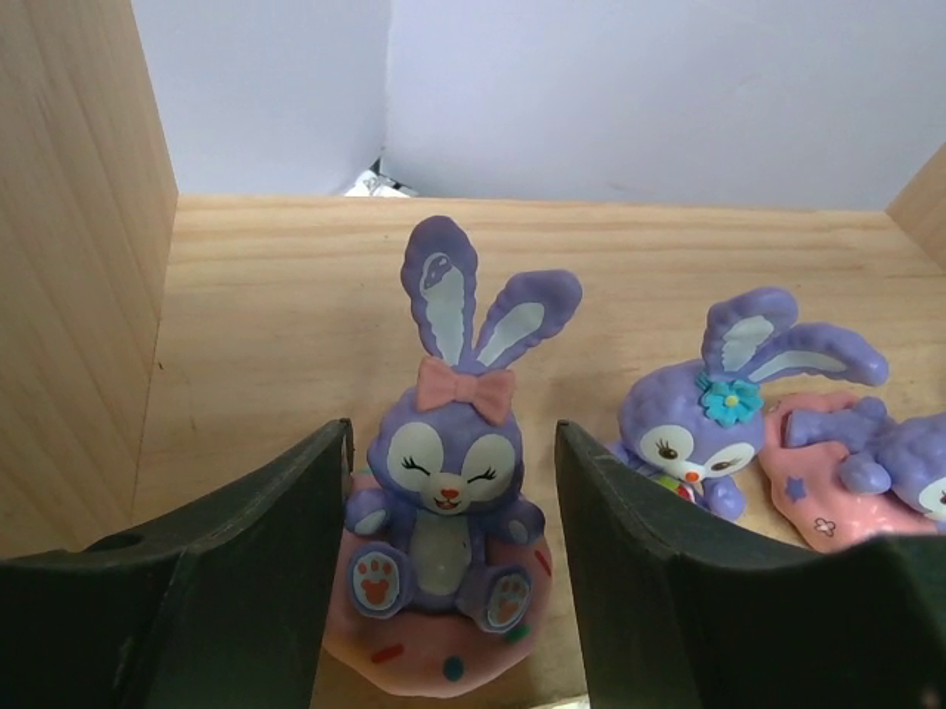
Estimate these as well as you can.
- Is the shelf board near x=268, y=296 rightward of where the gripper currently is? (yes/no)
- no
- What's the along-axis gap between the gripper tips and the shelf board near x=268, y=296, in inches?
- 2.7 inches
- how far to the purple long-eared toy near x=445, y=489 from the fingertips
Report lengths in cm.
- 2.7 centimeters
